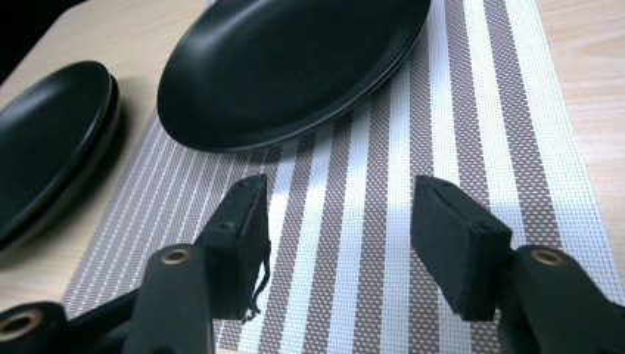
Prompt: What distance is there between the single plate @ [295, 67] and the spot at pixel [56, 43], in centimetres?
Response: about 52.9 centimetres

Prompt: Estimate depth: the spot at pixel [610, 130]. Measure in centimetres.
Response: about 13.6 centimetres

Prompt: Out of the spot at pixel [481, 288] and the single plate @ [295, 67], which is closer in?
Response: the spot at pixel [481, 288]

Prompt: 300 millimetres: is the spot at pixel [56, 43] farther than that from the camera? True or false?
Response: true

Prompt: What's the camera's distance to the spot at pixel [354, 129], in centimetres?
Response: about 19.1 centimetres

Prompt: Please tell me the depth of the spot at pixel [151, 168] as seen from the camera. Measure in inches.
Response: about 9.9 inches

